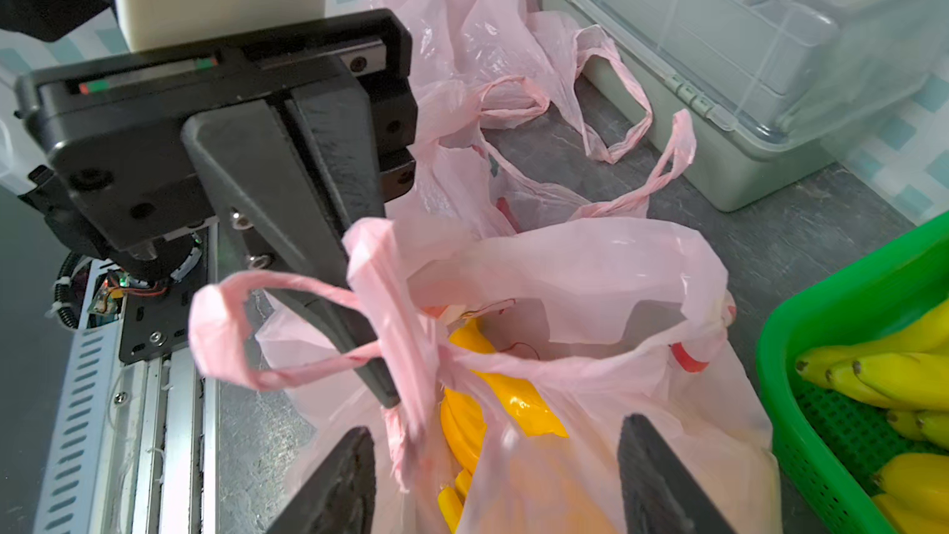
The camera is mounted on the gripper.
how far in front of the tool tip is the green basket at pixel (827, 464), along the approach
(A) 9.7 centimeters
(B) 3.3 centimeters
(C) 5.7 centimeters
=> (A) 9.7 centimeters
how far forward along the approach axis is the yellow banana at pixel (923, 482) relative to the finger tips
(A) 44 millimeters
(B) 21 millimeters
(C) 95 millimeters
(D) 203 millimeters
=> (C) 95 millimeters
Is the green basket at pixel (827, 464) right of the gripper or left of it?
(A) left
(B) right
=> (B) right
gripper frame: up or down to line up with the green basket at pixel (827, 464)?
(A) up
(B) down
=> (B) down
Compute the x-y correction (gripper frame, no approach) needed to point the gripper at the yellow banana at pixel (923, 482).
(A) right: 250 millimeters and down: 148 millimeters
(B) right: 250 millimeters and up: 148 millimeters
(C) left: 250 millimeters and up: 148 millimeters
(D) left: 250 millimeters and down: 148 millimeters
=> (A) right: 250 millimeters and down: 148 millimeters
